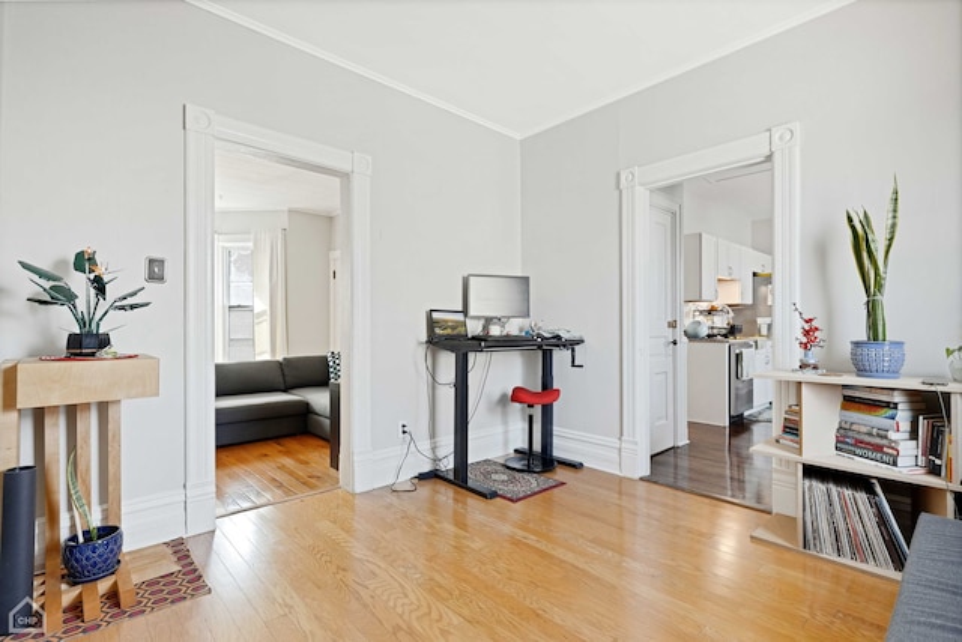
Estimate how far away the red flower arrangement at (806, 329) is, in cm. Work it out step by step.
Opposite edges: (795, 302), (806, 351)
Actual span ~ 26.6 cm
Span in the image = sqrt((806 - 795)**2 + (351 - 302)**2) = 50 px
Focal length ~ 480 px
Depth = focal length * actual span / span in the image = 480 * 26.6 / 50 = 255.4 cm
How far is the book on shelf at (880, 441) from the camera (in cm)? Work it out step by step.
Opposite edges: (836, 436), (917, 448)
Actual span ~ 38.0 cm
Span in the image = sqrt((917 - 836)**2 + (448 - 436)**2) = 82 px
Depth = focal length * actual span / span in the image = 480 * 38.0 / 82 = 222.4 cm
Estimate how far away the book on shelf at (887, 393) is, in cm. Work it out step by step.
Opposite edges: (842, 391), (922, 398)
Actual span ~ 38.3 cm
Span in the image = sqrt((922 - 842)**2 + (398 - 391)**2) = 80 px
Depth = focal length * actual span / span in the image = 480 * 38.3 / 80 = 229.8 cm
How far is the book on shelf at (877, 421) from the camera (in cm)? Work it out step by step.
Opposite edges: (839, 417), (913, 426)
Actual span ~ 34.8 cm
Span in the image = sqrt((913 - 839)**2 + (426 - 417)**2) = 75 px
Depth = focal length * actual span / span in the image = 480 * 34.8 / 75 = 222.7 cm
